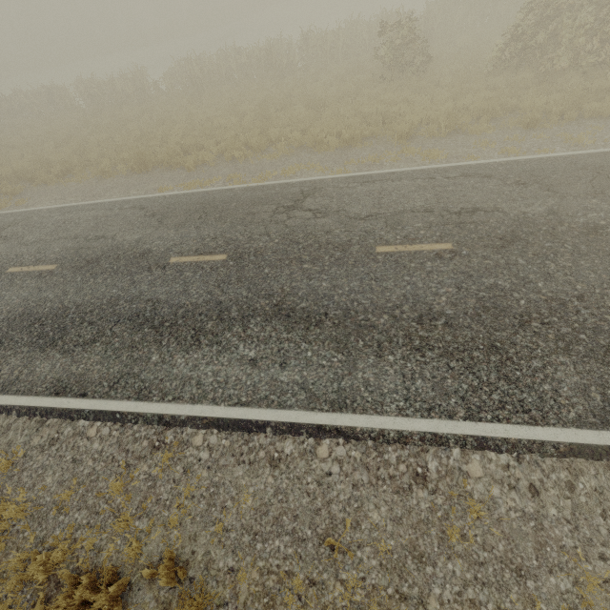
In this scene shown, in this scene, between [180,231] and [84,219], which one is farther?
[84,219]

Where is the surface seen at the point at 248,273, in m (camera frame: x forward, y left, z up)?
(6.77, 1.26, 0.71)

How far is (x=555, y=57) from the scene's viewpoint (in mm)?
10867

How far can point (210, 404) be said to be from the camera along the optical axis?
16.4 feet

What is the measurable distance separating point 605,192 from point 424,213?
3709mm

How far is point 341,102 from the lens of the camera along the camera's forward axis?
13.7 metres

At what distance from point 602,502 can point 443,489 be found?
1.72 meters

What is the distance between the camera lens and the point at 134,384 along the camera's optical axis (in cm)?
547

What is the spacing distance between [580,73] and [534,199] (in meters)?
8.55

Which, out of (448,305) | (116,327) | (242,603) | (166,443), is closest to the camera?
(242,603)

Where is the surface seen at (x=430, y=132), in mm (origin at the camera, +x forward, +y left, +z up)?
(10078, -4141, 5685)

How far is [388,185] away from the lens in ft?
27.0

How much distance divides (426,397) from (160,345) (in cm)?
483

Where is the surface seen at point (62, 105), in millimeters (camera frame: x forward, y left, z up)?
(20172, 16043, 13206)

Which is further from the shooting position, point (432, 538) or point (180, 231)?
point (180, 231)

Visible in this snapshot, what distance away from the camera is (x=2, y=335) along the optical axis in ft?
22.6

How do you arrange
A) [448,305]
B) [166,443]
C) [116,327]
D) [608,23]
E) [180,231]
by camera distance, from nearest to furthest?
[166,443], [448,305], [116,327], [180,231], [608,23]

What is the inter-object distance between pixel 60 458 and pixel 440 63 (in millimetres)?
19472

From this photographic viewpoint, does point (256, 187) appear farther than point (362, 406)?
Yes

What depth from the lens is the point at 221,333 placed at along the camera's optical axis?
19.1ft

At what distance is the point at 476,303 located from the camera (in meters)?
5.25

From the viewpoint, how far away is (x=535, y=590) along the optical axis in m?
3.17
